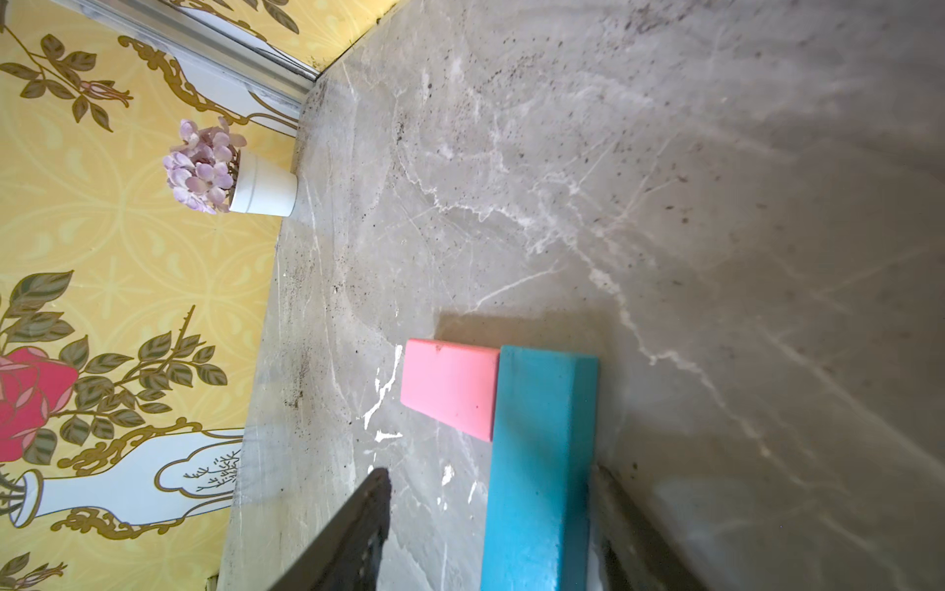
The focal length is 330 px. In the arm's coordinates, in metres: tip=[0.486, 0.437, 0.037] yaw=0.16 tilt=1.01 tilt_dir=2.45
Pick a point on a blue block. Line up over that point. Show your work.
Blue block: at (546, 390)
Spot straight below the gripper: (501, 482)
Error right in the picture ~ 0.018 m
Error up in the picture ~ 0.025 m
Picture right, in the arm's axes = (cos(yaw), sin(yaw)) = (cos(0.16), sin(0.16)) = (0.987, 0.159)
Picture up, in the arm's axes = (-sin(yaw), cos(yaw)) = (-0.159, 0.987)
Move = error right * picture right + error up * picture up = 0.018 * (0.987, 0.159) + 0.025 * (-0.159, 0.987) = (0.014, 0.028) m
Target = tip + move = (0.486, 0.437) + (0.014, 0.028) = (0.500, 0.465) m
Length of the move = sqrt(0.014**2 + 0.028**2) = 0.031 m
Lined up before the move (within 0.02 m)? 0.031 >= 0.02, so no
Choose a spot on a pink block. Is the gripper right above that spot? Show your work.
Pink block: at (448, 386)
Spot straight below the gripper: (501, 482)
Error right in the picture ~ -0.028 m
Error up in the picture ~ 0.026 m
Picture right, in the arm's axes = (cos(yaw), sin(yaw)) = (cos(0.16), sin(0.16)) = (0.987, 0.159)
Picture up, in the arm's axes = (-sin(yaw), cos(yaw)) = (-0.159, 0.987)
Move = error right * picture right + error up * picture up = -0.028 * (0.987, 0.159) + 0.026 * (-0.159, 0.987) = (-0.032, 0.021) m
Target = tip + move = (0.486, 0.437) + (-0.032, 0.021) = (0.454, 0.458) m
Length of the move = sqrt((-0.032)**2 + 0.021**2) = 0.038 m
Lined up (within 0.02 m)? 0.038 >= 0.02, so no
